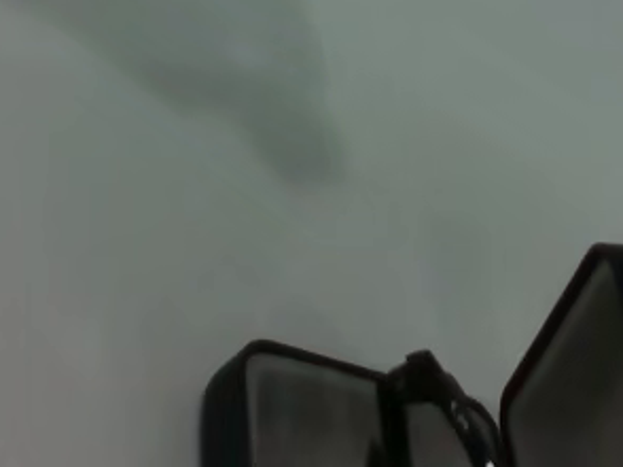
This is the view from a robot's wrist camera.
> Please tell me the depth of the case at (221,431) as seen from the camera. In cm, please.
about 25.3 centimetres
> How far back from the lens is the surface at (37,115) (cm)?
about 27.5 centimetres
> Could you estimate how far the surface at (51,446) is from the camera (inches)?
about 9.4 inches
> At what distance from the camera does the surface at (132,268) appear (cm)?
about 27.1 centimetres
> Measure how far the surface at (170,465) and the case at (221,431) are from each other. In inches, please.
about 0.5 inches
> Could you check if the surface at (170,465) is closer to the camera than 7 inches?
no
